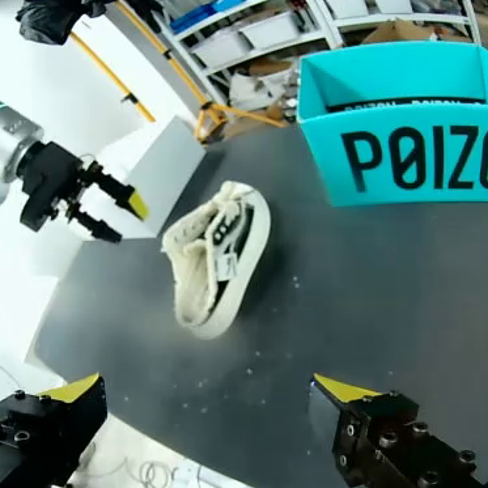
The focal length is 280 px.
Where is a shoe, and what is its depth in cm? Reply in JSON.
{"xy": [215, 254], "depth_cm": 35.9}
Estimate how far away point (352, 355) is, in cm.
27.0
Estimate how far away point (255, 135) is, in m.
0.600
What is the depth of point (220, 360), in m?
0.362
